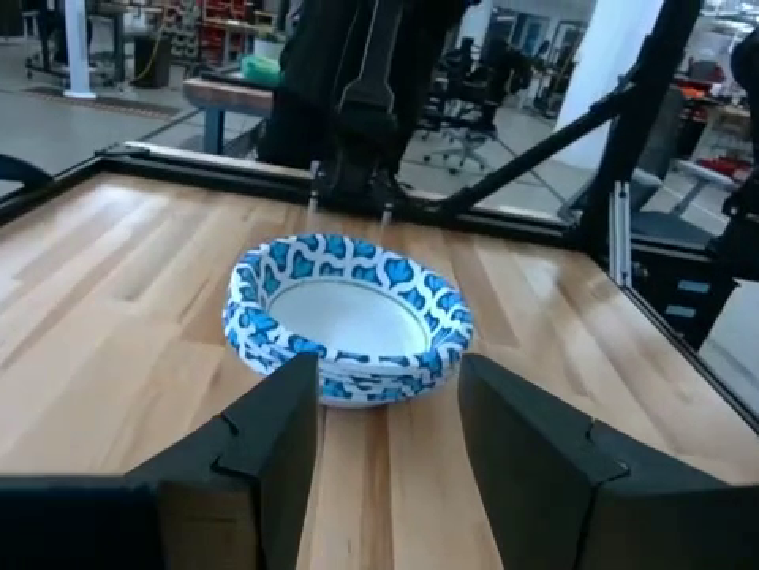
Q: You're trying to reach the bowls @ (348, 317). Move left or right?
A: Left.
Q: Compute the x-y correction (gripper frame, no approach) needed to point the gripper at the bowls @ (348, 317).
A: 0.014 meters to the left / 0.117 meters down.
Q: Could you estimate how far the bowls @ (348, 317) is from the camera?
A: 0.440 meters.
